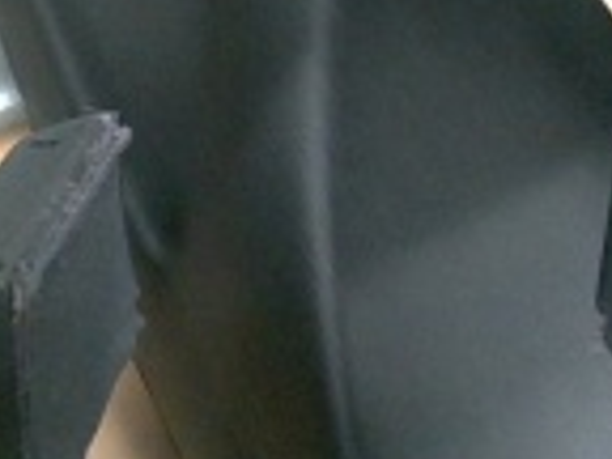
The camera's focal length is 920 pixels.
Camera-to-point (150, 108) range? 18.1 cm.
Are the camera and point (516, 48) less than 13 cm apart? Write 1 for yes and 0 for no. 0
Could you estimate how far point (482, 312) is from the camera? 17.0 cm.
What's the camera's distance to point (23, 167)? 9.0 cm.
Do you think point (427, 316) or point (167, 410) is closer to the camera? Point (167, 410).
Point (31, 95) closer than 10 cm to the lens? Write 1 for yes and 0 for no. 0
